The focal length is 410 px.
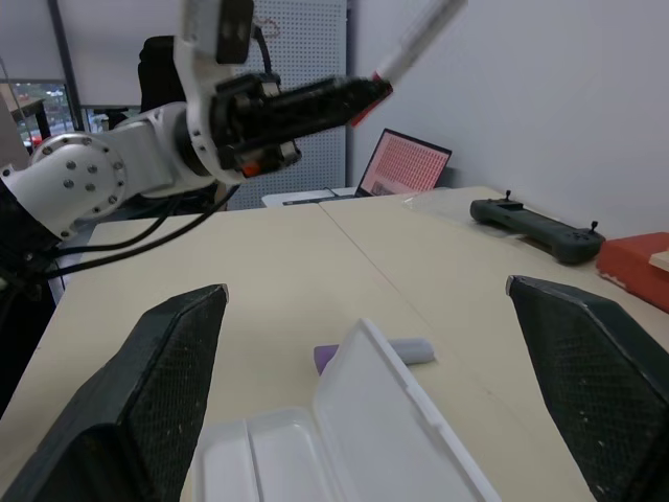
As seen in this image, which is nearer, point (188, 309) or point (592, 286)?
point (188, 309)

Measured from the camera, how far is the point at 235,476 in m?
0.274

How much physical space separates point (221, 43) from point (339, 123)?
0.276 ft

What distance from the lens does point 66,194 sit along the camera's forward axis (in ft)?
0.841

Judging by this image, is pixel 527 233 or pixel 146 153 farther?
pixel 527 233

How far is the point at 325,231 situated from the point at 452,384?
375 mm

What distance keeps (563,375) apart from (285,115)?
20.4 cm

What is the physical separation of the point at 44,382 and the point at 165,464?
37.4 centimetres

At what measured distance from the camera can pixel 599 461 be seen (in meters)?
0.068

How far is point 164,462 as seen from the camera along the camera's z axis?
0.065 m

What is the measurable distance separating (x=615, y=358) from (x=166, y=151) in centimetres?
27.8

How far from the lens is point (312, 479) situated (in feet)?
0.893

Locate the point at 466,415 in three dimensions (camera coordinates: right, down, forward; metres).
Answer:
(0.109, 0.132, 0.331)

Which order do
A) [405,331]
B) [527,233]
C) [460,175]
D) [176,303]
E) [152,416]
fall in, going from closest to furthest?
[152,416] → [176,303] → [405,331] → [527,233] → [460,175]

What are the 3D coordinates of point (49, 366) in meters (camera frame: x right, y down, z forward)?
(-0.260, 0.105, 0.373)

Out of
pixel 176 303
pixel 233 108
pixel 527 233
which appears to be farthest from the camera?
pixel 527 233

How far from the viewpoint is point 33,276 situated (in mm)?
269

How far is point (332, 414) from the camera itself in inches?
11.57

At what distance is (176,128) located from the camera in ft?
0.902

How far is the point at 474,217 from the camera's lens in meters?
0.732

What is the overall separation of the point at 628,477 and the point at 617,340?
0.067 feet

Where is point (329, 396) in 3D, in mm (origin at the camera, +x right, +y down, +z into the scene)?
(-1, 107, 304)

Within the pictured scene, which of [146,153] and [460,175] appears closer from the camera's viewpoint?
[146,153]
